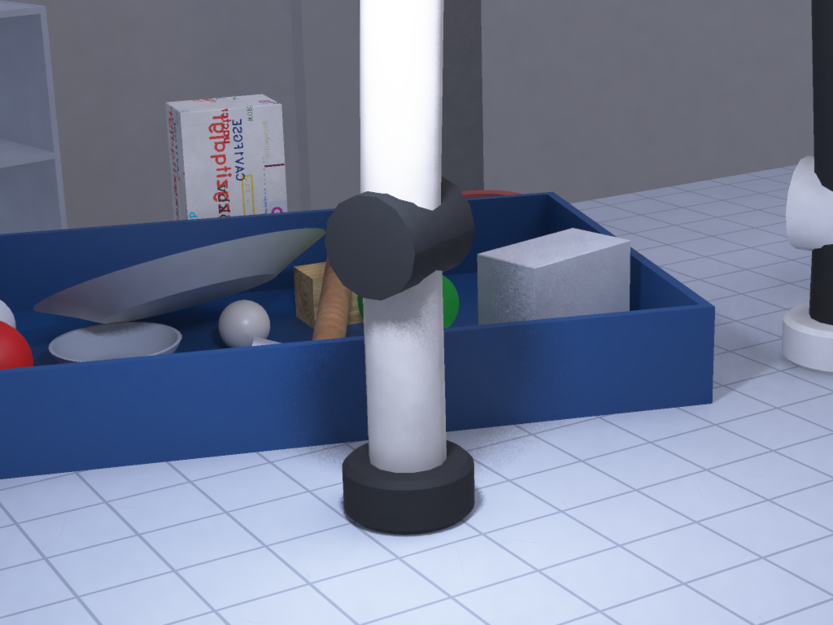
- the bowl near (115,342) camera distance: 4.2 ft
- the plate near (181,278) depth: 3.9 ft
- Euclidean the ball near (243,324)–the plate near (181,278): 0.3 ft
